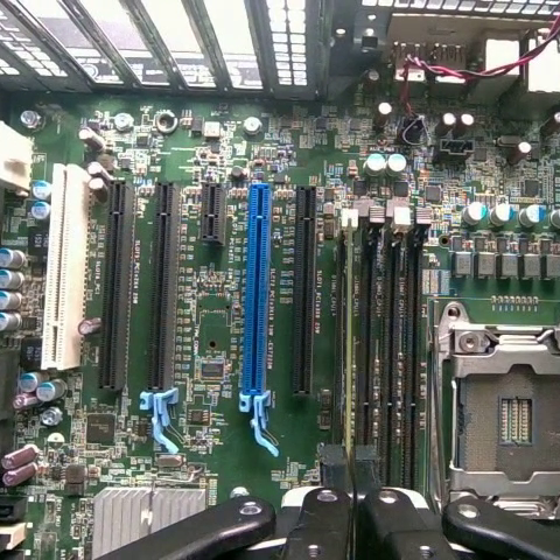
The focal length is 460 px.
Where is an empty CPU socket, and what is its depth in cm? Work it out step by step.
Location: (518, 407)
Opposite edges: (513, 325), (519, 502)
Span in pixels = √((519 − 513)² + (502 − 325)²) = 177 px
Real span ≈ 7.8 cm
Distance = focal length × real span / span in pixels = 460 × 7.8 / 177 = 20.3 cm
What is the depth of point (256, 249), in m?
0.200
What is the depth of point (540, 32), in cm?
18.5
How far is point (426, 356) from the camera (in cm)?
20.7
